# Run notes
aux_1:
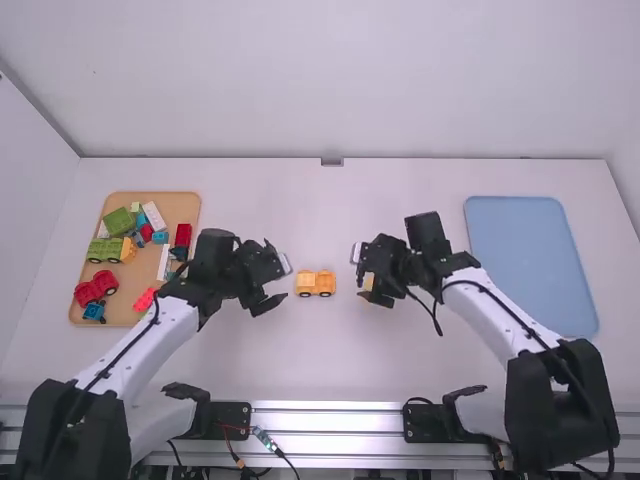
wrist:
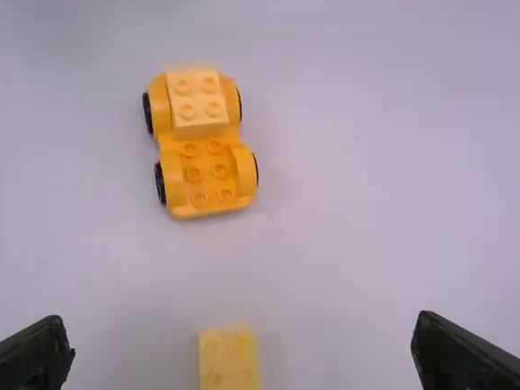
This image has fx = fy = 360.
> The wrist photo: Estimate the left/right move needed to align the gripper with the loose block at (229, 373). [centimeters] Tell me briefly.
I'd say 0.6 cm left.
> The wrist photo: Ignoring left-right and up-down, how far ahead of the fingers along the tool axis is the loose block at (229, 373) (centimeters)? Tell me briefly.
6.1 cm or so.
